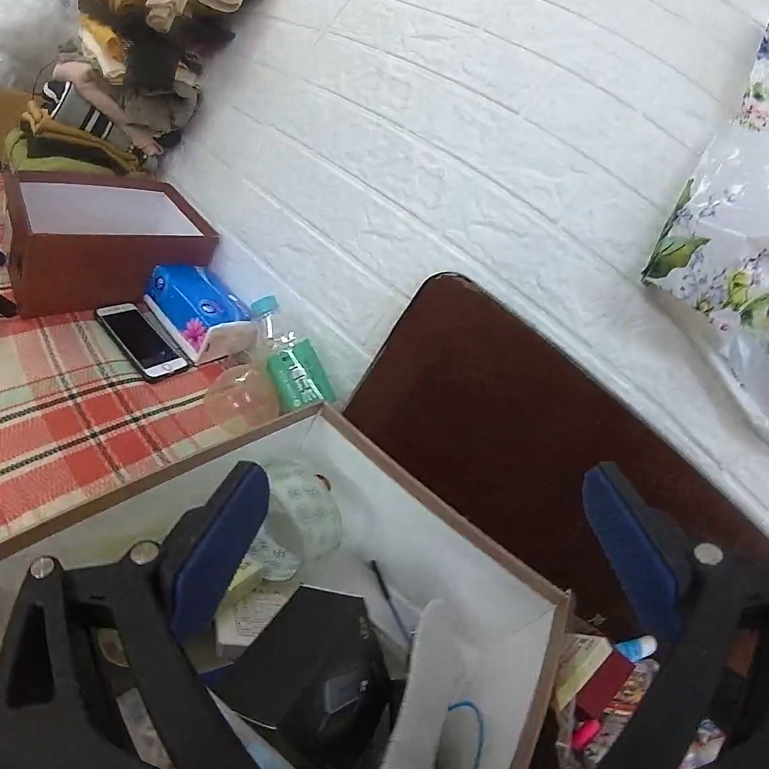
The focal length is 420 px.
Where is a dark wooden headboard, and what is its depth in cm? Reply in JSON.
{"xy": [514, 417], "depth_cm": 39.8}
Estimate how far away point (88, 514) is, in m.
0.146
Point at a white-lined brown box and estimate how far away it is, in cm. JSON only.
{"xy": [447, 518], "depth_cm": 30.2}
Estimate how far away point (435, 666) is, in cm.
21.8
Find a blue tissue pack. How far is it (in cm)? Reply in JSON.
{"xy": [194, 302], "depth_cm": 43.2}
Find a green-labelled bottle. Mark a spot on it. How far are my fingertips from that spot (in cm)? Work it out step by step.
Where the fingertips would meet: at (427, 459), depth ~ 13.1 cm
Green-labelled bottle: at (292, 363), depth ~ 42.4 cm
Forward = object depth - fingertip depth = 42.4 - 13.1 = 29.3 cm
Right of the fingertips ~ -14.4 cm
Down from the fingertips ~ -2.2 cm
Distance = sqrt(forward**2 + right**2 + down**2) = sqrt(29.3**2 + (-14.4)**2 + (-2.2)**2) = 32.7 cm
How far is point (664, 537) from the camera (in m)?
0.074
